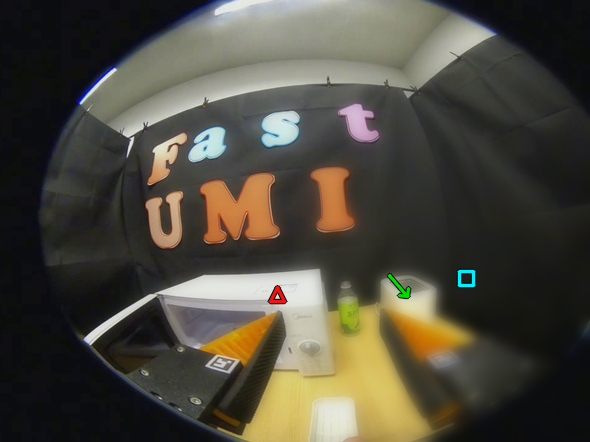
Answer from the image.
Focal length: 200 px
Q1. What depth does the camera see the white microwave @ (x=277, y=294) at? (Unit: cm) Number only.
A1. 36.8

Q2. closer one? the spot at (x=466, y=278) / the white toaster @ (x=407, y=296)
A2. white toaster @ (x=407, y=296)

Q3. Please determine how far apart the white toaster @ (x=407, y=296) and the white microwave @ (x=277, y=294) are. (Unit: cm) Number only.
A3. 31.9

